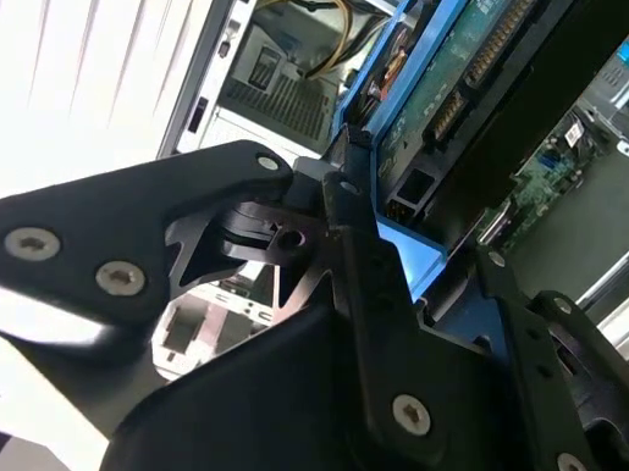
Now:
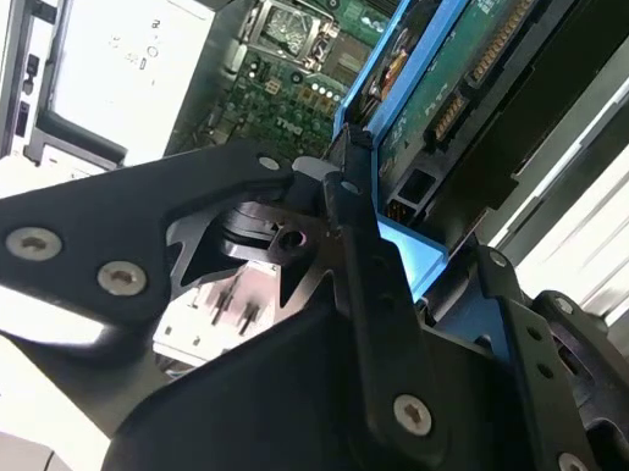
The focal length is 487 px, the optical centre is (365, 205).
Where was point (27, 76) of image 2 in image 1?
hidden
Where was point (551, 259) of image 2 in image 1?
hidden
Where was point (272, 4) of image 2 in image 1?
hidden
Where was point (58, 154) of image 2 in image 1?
hidden
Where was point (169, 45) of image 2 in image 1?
hidden
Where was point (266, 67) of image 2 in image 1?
hidden
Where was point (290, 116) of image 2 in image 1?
hidden
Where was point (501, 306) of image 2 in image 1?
on the gripper
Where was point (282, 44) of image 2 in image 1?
hidden
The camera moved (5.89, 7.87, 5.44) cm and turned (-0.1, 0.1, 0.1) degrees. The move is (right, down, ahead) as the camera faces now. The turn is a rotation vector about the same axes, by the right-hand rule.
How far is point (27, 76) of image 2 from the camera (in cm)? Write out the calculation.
Same point in image 1: hidden, so can't triangulate
Depth by eye ~ 29.4 cm
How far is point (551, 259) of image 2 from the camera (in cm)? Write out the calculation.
Same point in image 1: hidden, so can't triangulate
Depth by eye ~ 56.9 cm
